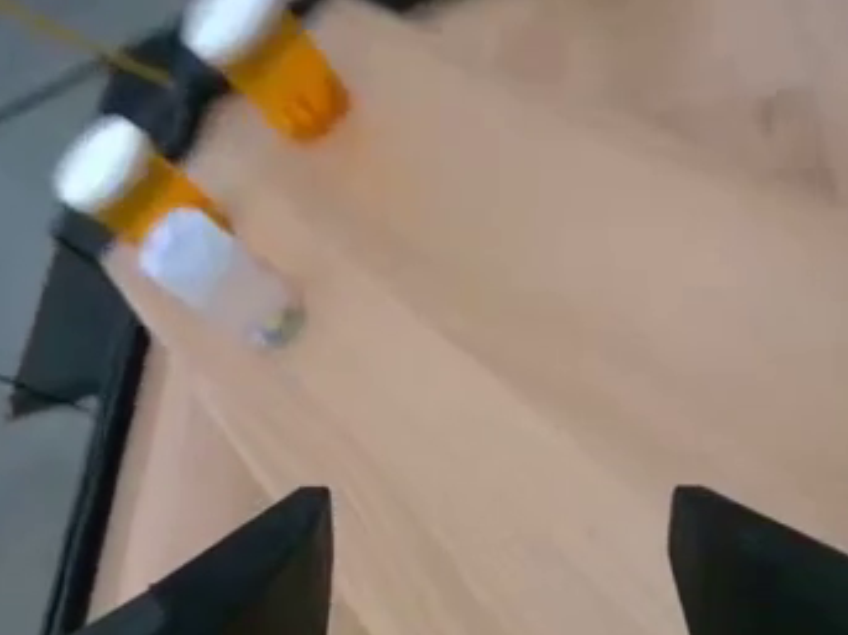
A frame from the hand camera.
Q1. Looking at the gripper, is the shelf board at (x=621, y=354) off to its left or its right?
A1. For the shelf board at (x=621, y=354), it's right.

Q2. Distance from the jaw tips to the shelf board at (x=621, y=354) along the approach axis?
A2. Roughly 15.0 cm.

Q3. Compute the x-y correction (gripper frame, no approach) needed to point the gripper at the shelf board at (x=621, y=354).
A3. The gripper should go 5.2 cm to the right and 2.4 cm down.

